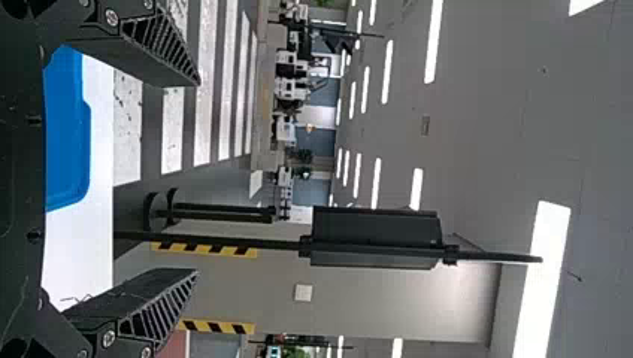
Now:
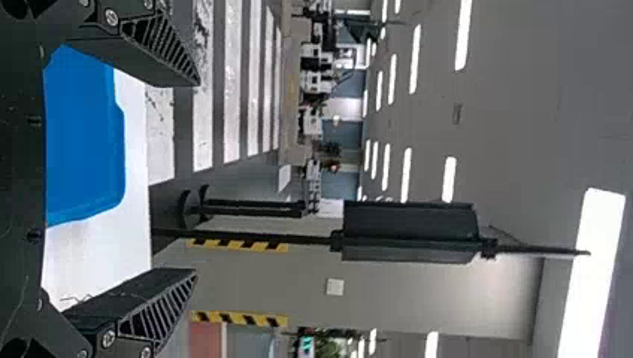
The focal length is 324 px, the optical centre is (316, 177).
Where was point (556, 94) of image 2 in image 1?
[514, 111]
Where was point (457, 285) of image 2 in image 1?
[422, 291]
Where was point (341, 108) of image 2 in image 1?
[315, 115]
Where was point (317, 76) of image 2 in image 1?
[291, 83]
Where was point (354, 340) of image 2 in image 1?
[322, 348]
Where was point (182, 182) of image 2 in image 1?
[149, 184]
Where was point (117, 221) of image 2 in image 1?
[77, 222]
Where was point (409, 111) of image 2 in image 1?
[380, 121]
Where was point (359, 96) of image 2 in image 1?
[332, 104]
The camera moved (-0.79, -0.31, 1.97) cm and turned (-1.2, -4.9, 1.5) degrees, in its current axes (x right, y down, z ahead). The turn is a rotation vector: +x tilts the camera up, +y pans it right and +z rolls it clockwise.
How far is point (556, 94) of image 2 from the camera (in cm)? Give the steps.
Match in image 1: (514, 111)
Lens distortion: small
Corrected for the turn = (514, 111) rotated by (1.2, 4.9, -1.5) degrees = (553, 94)
Shift in x = 553 − 556 = -3 px, too small to triangulate
Estimated depth ≈ 235.4 cm
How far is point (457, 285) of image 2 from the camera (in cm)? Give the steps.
Match in image 1: (422, 291)
Lens distortion: small
Corrected for the turn = (422, 291) rotated by (1.2, 4.9, -1.5) degrees = (456, 284)
Shift in x = 456 − 457 = -1 px, too small to triangulate
Estimated depth ≈ 245.3 cm
